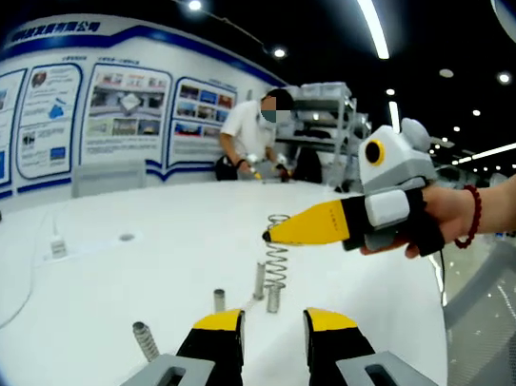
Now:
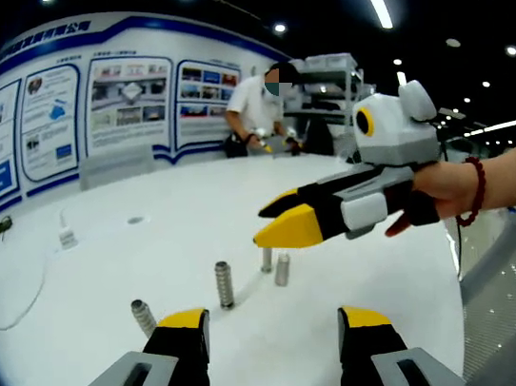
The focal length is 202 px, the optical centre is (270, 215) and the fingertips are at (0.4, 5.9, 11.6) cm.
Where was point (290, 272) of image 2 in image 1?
[280, 299]
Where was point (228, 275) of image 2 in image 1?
[224, 302]
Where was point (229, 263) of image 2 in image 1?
[226, 291]
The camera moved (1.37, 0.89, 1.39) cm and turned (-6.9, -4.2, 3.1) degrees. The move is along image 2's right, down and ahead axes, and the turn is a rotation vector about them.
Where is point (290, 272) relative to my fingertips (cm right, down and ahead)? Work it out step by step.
In image 1: (280, 299)
Lens distortion: small
With the camera's turn undone = (280, 299) rotated by (6.9, 4.2, -3.1) degrees = (298, 271)
Parallax in x = 298 − 290 = 8 px, too small to triangulate
Depth by eye ≈ 26.2 cm
Right of the camera ≈ 2.7 cm
Down from the camera ≈ 7.6 cm
Offset = (right, down, depth) − fingertips = (2.7, 7.6, 26.2) − (0.4, 5.9, 11.6) = (2.3, 1.7, 14.6) cm
Would closing now pinch that exact spot? no
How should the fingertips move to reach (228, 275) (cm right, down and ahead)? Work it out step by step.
In image 1: (224, 302)
Lens distortion: small
With the camera's turn undone = (224, 302) rotated by (6.9, 4.2, -3.1) degrees = (245, 275)
Parallax in x = 245 − 228 = 17 px
Pixels from centre = 245 − 270 = -25 px
Depth = (focal length × move right − pixels from centre × move ahead) ÷ parallax = (202 × 1.37 − (-25) × 1.39) ÷ 17 = (276.74 − (-34.75)) ÷ 17 = 311.49 ÷ 17 = 18.3 cm
Right of the camera ≈ -4.0 cm
Down from the camera ≈ 5.7 cm
Offset = (right, down, depth) − fingertips = (-4.0, 5.7, 18.3) − (0.4, 5.9, 11.6) = (-4.4, -0.2, 6.7) cm
Would closing now pinch that exact spot? no
